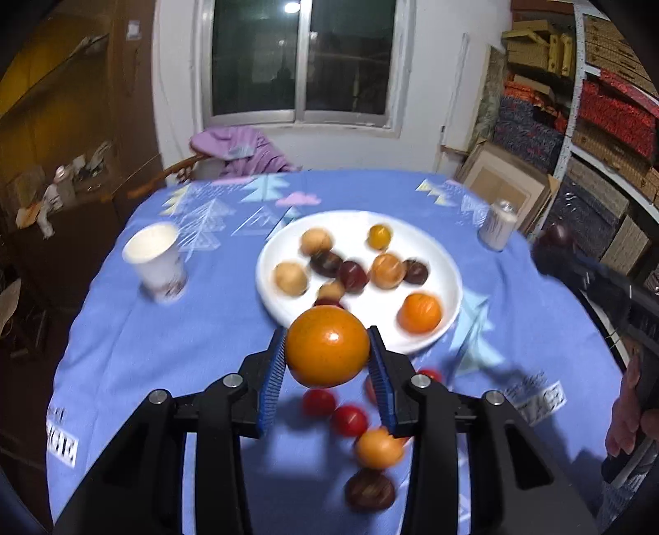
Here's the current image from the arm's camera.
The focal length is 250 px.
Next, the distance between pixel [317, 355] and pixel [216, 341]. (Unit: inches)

8 in

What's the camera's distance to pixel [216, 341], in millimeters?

252 mm

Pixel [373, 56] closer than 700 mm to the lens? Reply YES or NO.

NO

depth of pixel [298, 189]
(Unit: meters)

0.53 m

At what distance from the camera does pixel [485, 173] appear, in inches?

47 in

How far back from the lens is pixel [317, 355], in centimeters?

9 cm

